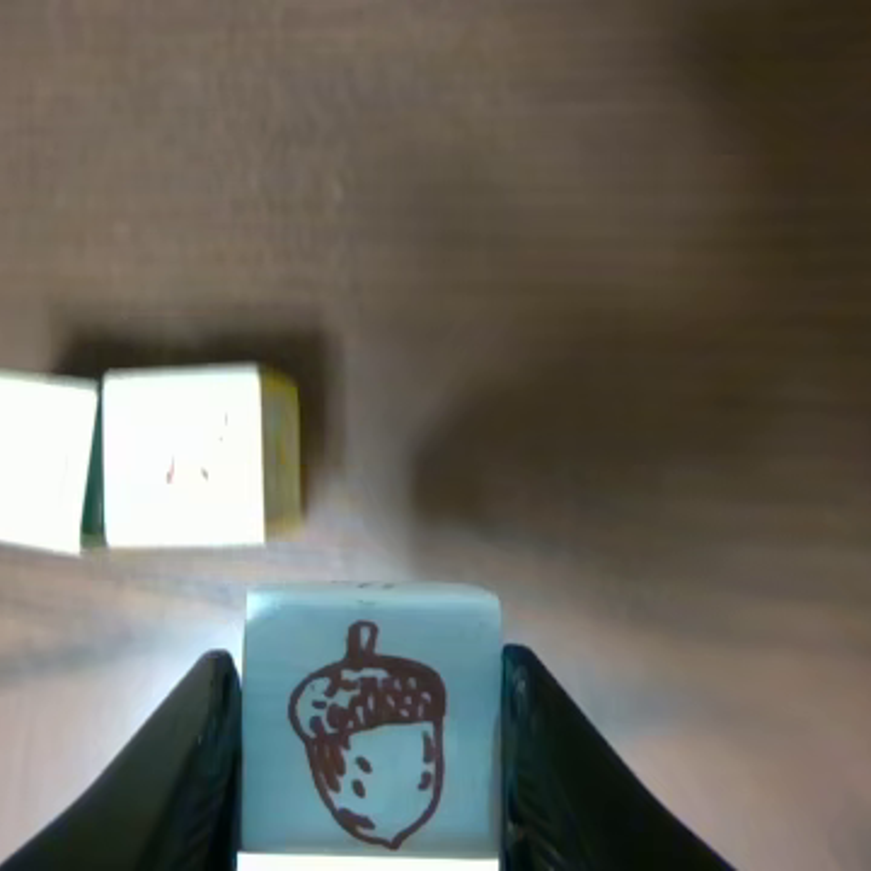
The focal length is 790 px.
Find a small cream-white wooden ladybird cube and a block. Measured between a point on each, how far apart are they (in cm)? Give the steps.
Small cream-white wooden ladybird cube: at (199, 422), depth ≈ 14.1 cm
Block: at (371, 654), depth ≈ 8.4 cm
Gap in the image plane ≈ 3.9 cm
Depth gap = 14.1 - 8.4 = 5.7 cm
Total distance = √(gap in the image plane² + depth gap²) = √(3.9² + 5.7²) = 6.9 cm
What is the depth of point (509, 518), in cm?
16.2
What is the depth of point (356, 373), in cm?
16.9
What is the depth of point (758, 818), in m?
0.152
